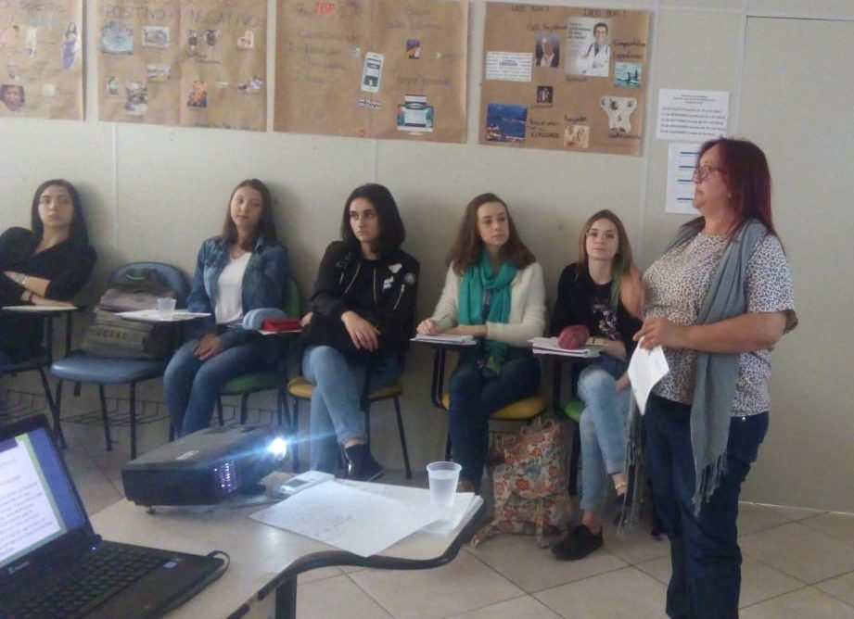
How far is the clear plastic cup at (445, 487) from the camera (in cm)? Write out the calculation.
Edge pixels: (444, 461), (444, 508)
Actual size: about 9.0 cm
Size in pixels = 508 - 461 = 47 px
Focal length: about 790 px
Distance = focal length * actual size / size in pixels = 790 * 9.0 / 47 = 151.3 cm
